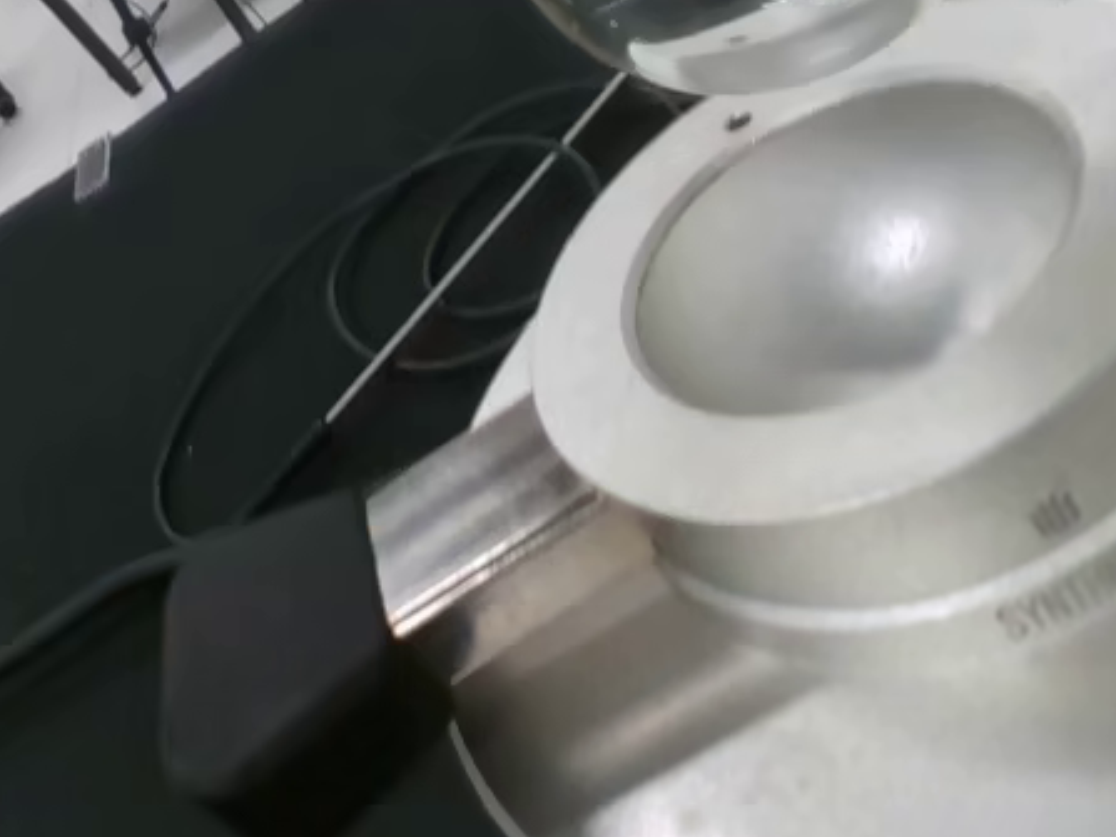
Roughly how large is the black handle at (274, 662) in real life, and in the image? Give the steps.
Physical size ≈ 4.2 cm
Endpoints: (221, 536), (345, 827)
Apparent size = √((345 − 221)² + (827 − 536)²) = 316 px
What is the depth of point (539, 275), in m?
0.43
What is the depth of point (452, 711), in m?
0.18
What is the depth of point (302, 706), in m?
0.17
